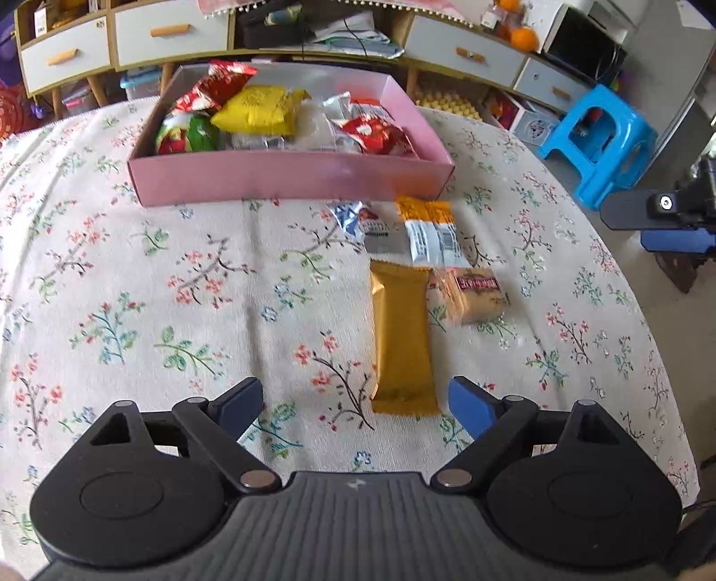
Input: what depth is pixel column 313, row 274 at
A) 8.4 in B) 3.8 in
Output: A
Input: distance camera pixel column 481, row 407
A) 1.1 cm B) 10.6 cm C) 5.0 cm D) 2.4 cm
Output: B
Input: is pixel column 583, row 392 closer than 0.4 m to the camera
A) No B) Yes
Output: B
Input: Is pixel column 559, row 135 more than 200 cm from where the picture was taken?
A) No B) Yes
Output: A
